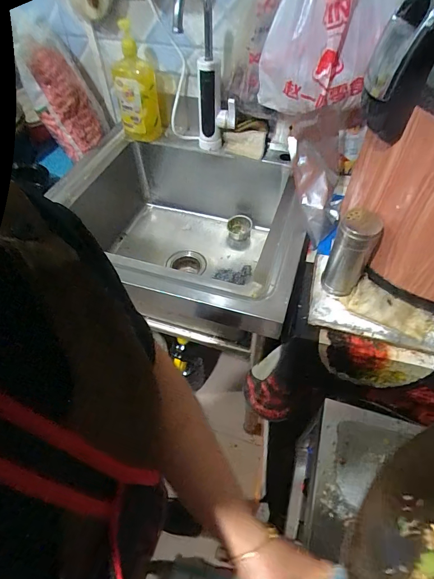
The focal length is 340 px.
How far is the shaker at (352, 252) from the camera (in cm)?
61.1
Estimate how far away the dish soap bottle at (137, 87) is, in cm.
80.0
